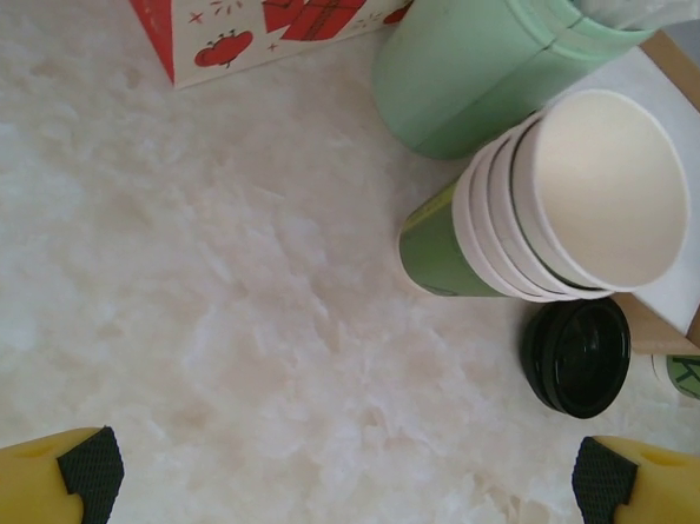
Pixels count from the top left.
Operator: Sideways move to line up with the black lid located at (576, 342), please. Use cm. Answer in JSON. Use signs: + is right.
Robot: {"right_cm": 17.3}
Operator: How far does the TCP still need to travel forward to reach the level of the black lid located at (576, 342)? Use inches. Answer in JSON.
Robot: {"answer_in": 8.9}
